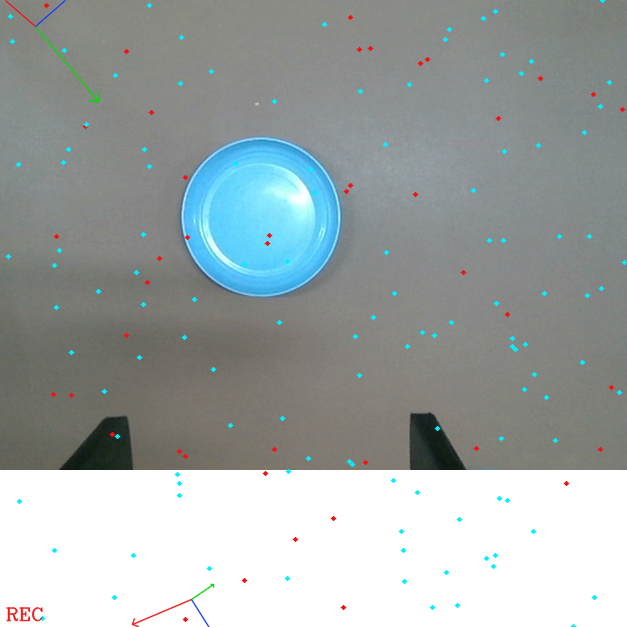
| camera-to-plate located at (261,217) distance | 60.1 cm |
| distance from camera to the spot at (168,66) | 59.9 cm |
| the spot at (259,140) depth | 58.6 cm |
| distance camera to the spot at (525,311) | 62.1 cm |
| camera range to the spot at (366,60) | 60.4 cm |
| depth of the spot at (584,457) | 63.1 cm |
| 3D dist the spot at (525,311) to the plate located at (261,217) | 36.5 cm |
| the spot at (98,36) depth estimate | 59.5 cm |
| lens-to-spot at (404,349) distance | 61.9 cm |
